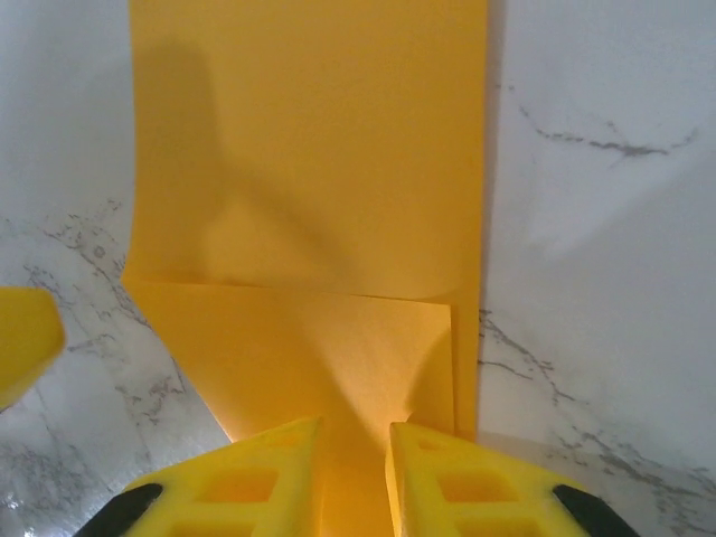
* **remaining gripper advance to the sheet at [302, 145]:** 3.0 centimeters
* **horizontal and vertical fingertip correction for the sheet at [302, 145]:** 1.3 centimeters left; 5.6 centimeters up
